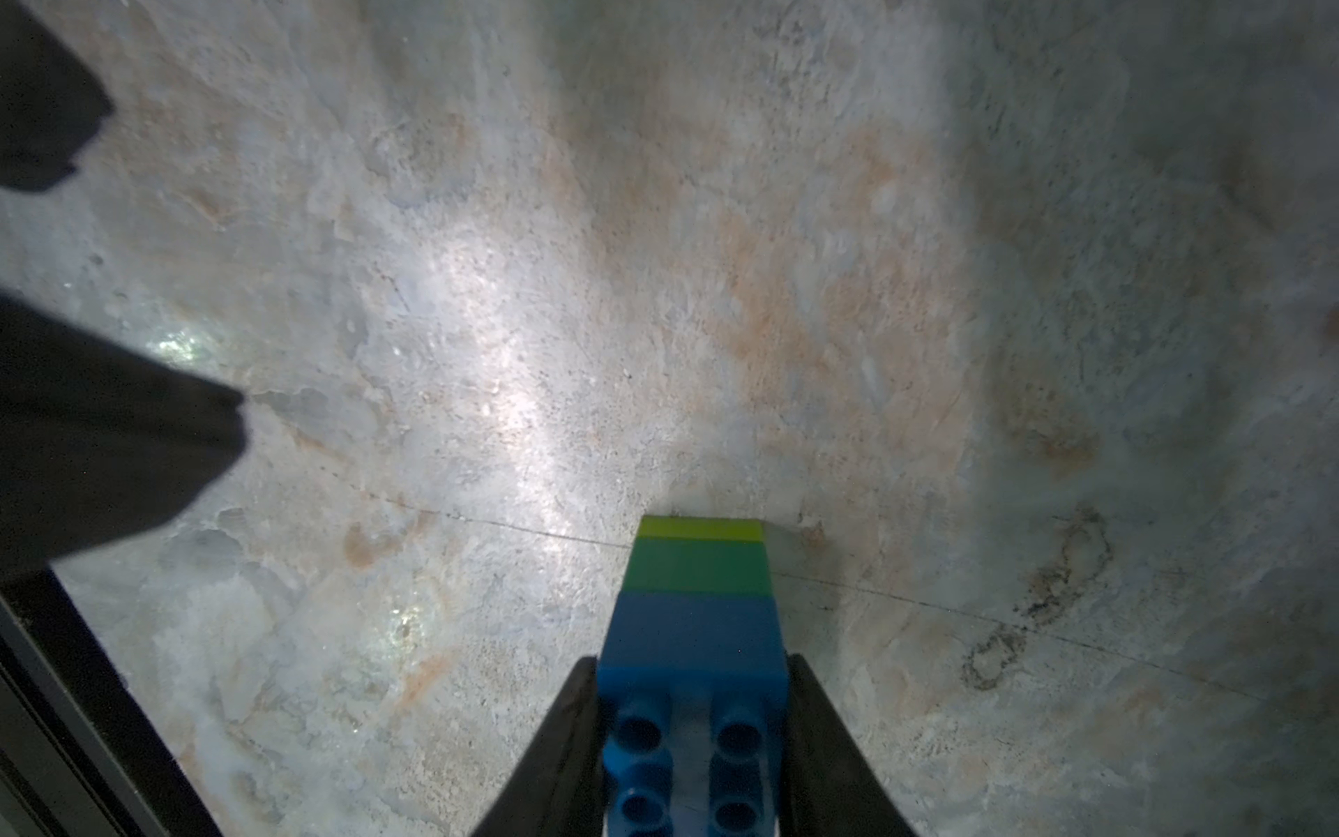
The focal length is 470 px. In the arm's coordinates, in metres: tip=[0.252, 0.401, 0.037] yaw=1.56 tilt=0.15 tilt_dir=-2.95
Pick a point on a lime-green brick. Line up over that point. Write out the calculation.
Lime-green brick: pixel (699, 529)
Spot straight below the gripper: (683, 682)
Offset right in the image ~ 0.003 m
Offset up in the image ~ 0.016 m
Image right, in the arm's axes = (cos(yaw), sin(yaw)) = (cos(1.56), sin(1.56)) = (0.011, 1.000)
Image up, in the arm's axes = (-sin(yaw), cos(yaw)) = (-1.000, 0.011)
Move = offset right * image right + offset up * image up = 0.003 * (0.011, 1.000) + 0.016 * (-1.000, 0.011) = (-0.016, 0.003) m
Goal = tip + move = (0.252, 0.401) + (-0.016, 0.003) = (0.236, 0.404) m
Length of the move = sqrt((-0.016)**2 + 0.003**2) = 0.016 m
Already lined up (within 0.02 m)? 0.016 < 0.02, so yes
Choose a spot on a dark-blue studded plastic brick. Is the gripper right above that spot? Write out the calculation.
Dark-blue studded plastic brick: pixel (691, 628)
Spot straight below the gripper: (683, 682)
Offset right in the image ~ 0.002 m
Offset up in the image ~ 0.012 m
Image right, in the arm's axes = (cos(yaw), sin(yaw)) = (cos(1.56), sin(1.56)) = (0.011, 1.000)
Image up, in the arm's axes = (-sin(yaw), cos(yaw)) = (-1.000, 0.011)
Move = offset right * image right + offset up * image up = 0.002 * (0.011, 1.000) + 0.012 * (-1.000, 0.011) = (-0.012, 0.002) m
Goal = tip + move = (0.252, 0.401) + (-0.012, 0.002) = (0.240, 0.403) m
Length of the move = sqrt((-0.012)**2 + 0.002**2) = 0.012 m
Lined up (within 0.02 m)? 0.012 < 0.02, so yes
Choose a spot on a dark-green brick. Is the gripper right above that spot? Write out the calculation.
Dark-green brick: pixel (699, 570)
Spot straight below the gripper: (683, 682)
Offset right in the image ~ 0.003 m
Offset up in the image ~ 0.013 m
Image right, in the arm's axes = (cos(yaw), sin(yaw)) = (cos(1.56), sin(1.56)) = (0.011, 1.000)
Image up, in the arm's axes = (-sin(yaw), cos(yaw)) = (-1.000, 0.011)
Move = offset right * image right + offset up * image up = 0.003 * (0.011, 1.000) + 0.013 * (-1.000, 0.011) = (-0.013, 0.003) m
Goal = tip + move = (0.252, 0.401) + (-0.013, 0.003) = (0.239, 0.404) m
Length of the move = sqrt((-0.013)**2 + 0.003**2) = 0.013 m
Lined up (within 0.02 m)? 0.013 < 0.02, so yes
